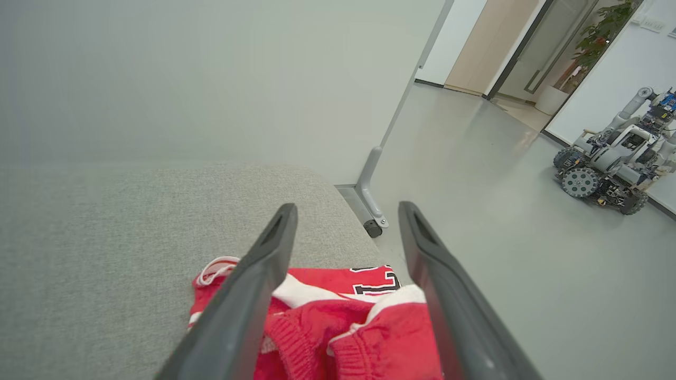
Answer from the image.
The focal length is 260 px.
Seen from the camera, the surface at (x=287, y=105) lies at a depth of 63 cm.
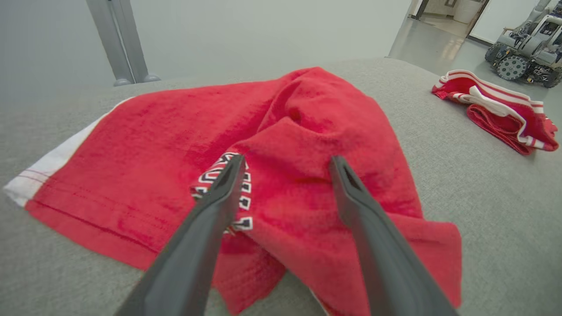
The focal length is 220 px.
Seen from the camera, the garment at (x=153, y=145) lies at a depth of 16 cm.
